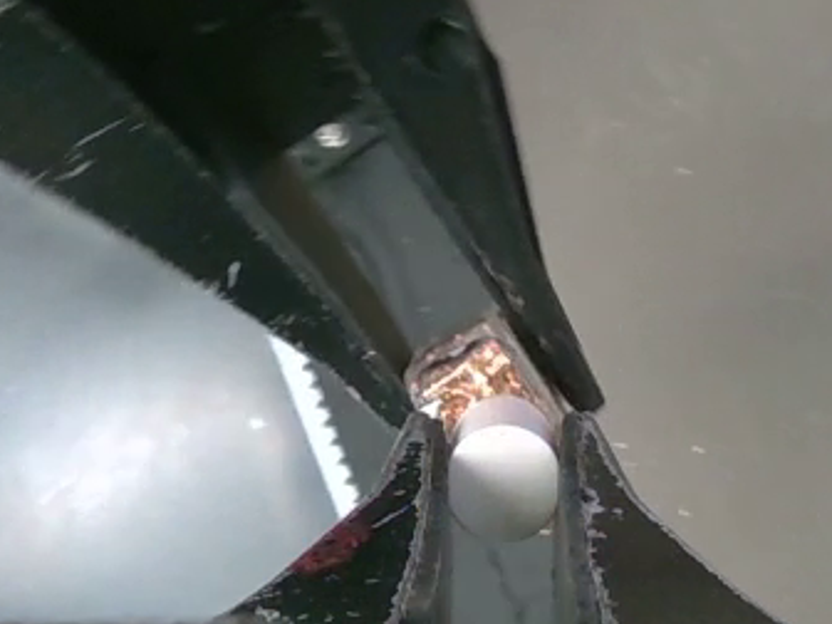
From one end to the other, the small white round knob is roughly 2.1 centimeters.
The true width of the small white round knob is 1.4 centimeters.
